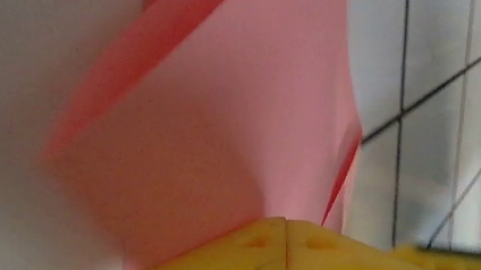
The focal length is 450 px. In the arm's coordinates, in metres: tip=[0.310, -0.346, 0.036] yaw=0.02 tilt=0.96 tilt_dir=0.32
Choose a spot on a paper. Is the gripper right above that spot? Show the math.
Paper: at (211, 121)
Where the gripper would land: (213, 213)
Gap right in the image ≈ 0.000 m
Gap up in the image ≈ 0.022 m
Image right, in the arm's axes = (cos(yaw), sin(yaw)) = (cos(0.02), sin(0.02)) = (1.000, 0.020)
Image up, in the arm's axes = (-sin(yaw), cos(yaw)) = (-0.020, 1.000)
Move = gap right · image right + gap up · image up = 0.000 · (1.000, 0.020) + 0.022 · (-0.020, 1.000) = (0.000, 0.022) m
Target = tip + move = (0.310, -0.346) + (0.000, 0.022) = (0.310, -0.324) m
Distance to move = √(0.000² + 0.022²) = 0.022 m
Lined up (within 0.02 m)? 0.022 ≥ 0.02, so no
